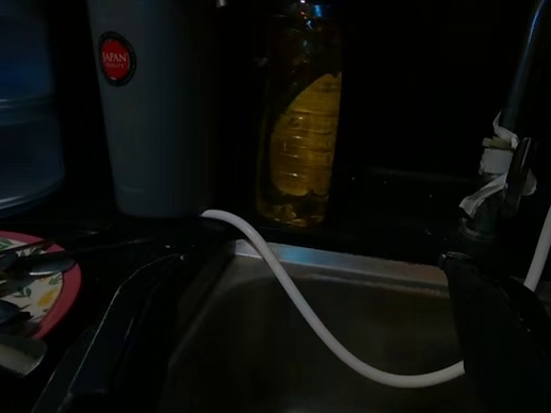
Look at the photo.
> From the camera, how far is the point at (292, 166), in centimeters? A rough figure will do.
Its depth is about 47 cm.
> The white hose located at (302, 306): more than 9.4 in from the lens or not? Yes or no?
yes
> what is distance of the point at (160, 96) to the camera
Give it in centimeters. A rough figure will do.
40 cm or so.
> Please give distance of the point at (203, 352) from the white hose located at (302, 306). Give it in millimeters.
107 mm or so.
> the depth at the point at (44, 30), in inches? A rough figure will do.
About 18 in from the camera.
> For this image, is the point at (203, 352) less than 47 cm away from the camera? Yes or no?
yes
